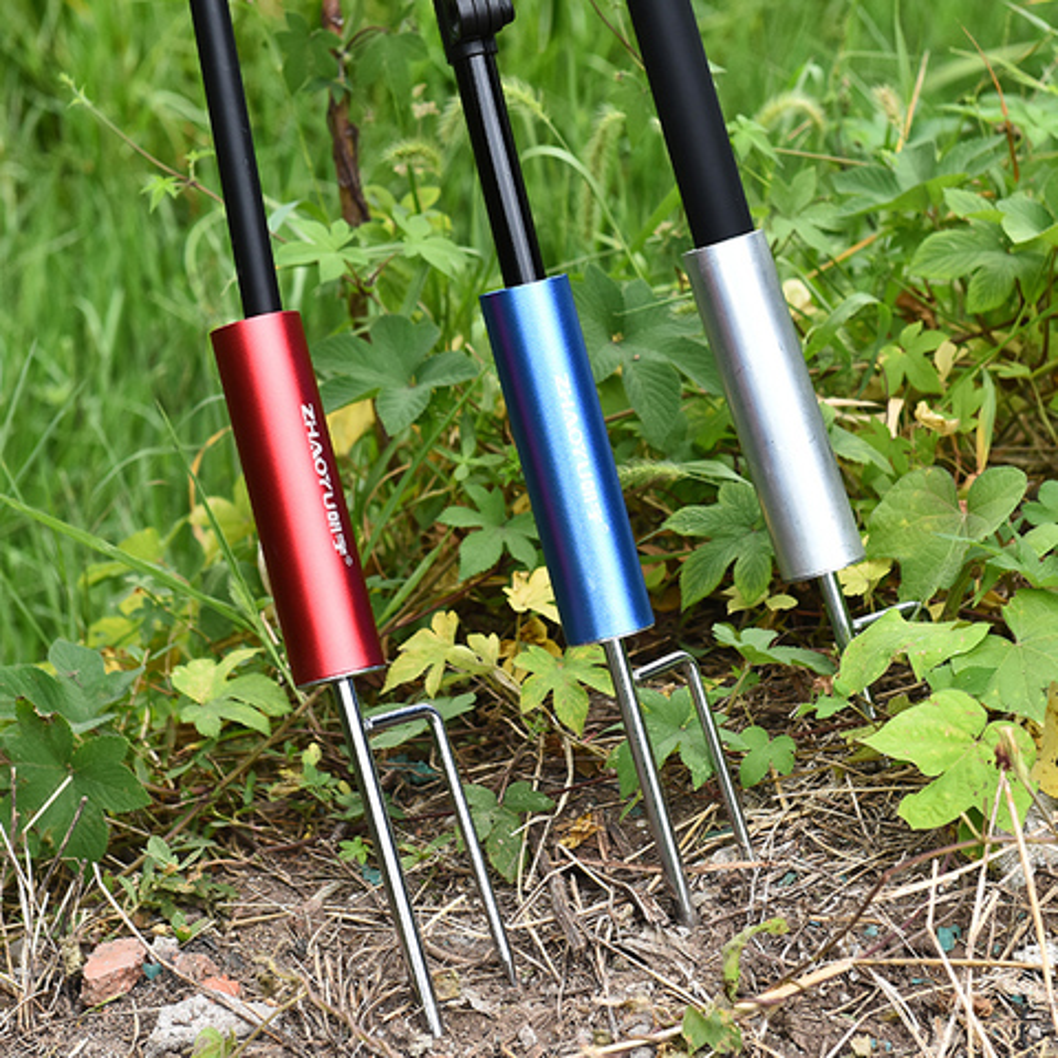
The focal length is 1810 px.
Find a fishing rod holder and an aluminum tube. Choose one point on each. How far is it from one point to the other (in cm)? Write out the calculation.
Fishing rod holder: pixel (325, 589), depth ≈ 76.5 cm
Aluminum tube: pixel (565, 461), depth ≈ 75.9 cm
Gap in the image plane ≈ 11.5 cm
Depth gap = 76.5 - 75.9 = 0.6 cm
Total distance = √(gap in the image plane² + depth gap²) = √(11.5² + 0.6²) = 11.5 cm
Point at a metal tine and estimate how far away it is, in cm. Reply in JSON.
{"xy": [389, 838], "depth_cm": 75.6}
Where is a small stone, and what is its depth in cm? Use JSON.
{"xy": [111, 970], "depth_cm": 78.8}
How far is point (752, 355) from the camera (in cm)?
78.8
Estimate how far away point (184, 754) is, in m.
0.95
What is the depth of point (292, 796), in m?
0.91
